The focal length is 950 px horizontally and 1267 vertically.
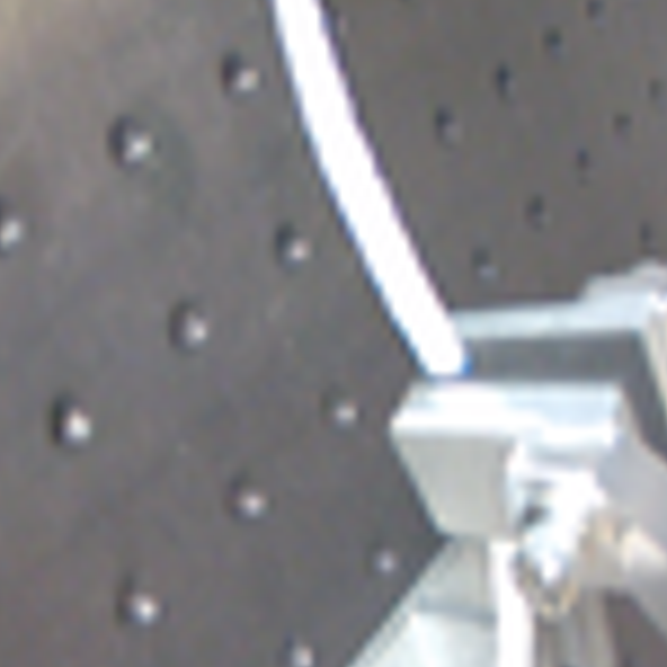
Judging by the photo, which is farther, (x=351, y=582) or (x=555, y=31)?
(x=555, y=31)

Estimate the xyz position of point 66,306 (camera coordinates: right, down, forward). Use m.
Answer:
(-0.042, -0.003, 0.146)

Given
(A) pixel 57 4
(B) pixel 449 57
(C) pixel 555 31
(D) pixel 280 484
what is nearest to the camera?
(A) pixel 57 4

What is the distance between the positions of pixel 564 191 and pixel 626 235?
3.1 cm

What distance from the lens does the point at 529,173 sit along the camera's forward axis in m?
0.229

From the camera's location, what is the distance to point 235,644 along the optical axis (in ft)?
0.539

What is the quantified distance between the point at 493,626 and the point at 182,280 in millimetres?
77

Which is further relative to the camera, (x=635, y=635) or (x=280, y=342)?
(x=635, y=635)

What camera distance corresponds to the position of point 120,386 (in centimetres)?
15.2

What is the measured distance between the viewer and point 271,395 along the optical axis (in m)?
0.172

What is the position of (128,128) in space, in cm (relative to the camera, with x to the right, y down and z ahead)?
(-3.4, -2.6, 15.5)

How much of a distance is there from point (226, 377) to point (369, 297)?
37 mm

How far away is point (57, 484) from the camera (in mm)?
143

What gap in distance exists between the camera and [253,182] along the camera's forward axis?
172 millimetres

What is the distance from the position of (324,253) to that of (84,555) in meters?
0.065

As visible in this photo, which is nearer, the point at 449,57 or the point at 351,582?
the point at 351,582

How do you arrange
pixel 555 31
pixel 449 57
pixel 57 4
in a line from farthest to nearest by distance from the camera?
pixel 555 31, pixel 449 57, pixel 57 4

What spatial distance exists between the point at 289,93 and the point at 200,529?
0.211 feet

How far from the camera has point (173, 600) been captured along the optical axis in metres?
0.156

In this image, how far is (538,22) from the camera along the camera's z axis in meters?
0.236

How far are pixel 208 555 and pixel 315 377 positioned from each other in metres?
0.034

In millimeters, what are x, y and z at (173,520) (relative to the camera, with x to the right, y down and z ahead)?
(-27, 24, 157)

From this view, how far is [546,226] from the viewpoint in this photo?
0.233 metres
